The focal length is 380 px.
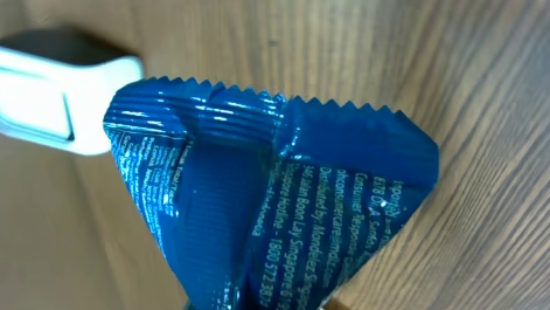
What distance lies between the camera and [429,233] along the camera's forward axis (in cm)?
27.1

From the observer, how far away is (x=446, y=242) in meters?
0.267

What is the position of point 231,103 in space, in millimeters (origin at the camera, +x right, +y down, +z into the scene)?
(-9, -11, 79)

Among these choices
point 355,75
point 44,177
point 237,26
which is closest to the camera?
point 355,75

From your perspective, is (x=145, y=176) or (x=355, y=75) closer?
(x=145, y=176)

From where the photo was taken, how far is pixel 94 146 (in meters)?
0.330

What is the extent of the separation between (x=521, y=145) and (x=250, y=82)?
0.171m

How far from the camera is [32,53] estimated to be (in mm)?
290

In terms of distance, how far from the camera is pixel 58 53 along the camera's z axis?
0.300 m

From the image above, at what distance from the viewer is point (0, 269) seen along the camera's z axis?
18.96 inches

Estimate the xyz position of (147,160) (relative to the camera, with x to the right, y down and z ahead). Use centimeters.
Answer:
(-2.6, 0.1, 7.7)

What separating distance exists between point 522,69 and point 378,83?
0.231 ft

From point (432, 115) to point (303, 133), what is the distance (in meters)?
0.172

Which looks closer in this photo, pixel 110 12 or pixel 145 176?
pixel 145 176

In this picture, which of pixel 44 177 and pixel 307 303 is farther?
pixel 44 177

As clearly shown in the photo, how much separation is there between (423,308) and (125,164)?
1.001 feet

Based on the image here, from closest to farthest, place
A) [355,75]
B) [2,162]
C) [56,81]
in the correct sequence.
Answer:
[355,75] → [56,81] → [2,162]

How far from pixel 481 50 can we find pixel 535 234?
11.8 centimetres

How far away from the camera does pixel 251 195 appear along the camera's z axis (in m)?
0.071

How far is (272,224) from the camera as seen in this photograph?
0.069 meters

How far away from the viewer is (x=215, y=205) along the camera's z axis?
0.071 meters

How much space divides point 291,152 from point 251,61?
0.202 m

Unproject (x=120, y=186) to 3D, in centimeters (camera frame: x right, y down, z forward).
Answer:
(-19.6, 4.0, 46.9)
